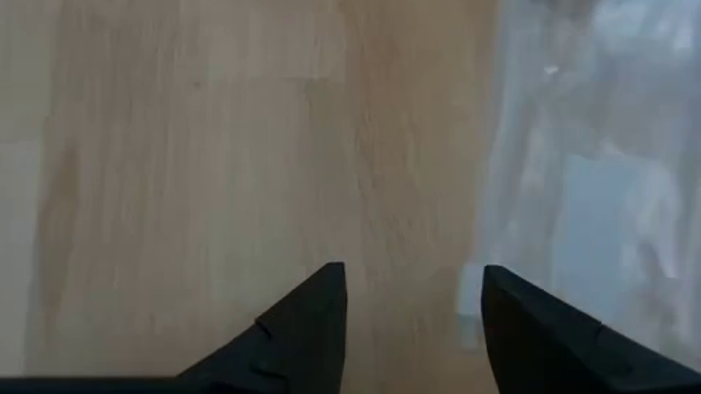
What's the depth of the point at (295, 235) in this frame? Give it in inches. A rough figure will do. 5 in.
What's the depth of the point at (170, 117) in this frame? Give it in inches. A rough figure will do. 5 in.
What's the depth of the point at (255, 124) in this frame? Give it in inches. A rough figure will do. 5 in.
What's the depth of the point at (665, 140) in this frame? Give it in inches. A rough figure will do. 6 in.
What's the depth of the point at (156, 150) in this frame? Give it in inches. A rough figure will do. 5 in.
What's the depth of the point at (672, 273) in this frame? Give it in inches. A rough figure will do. 5 in.
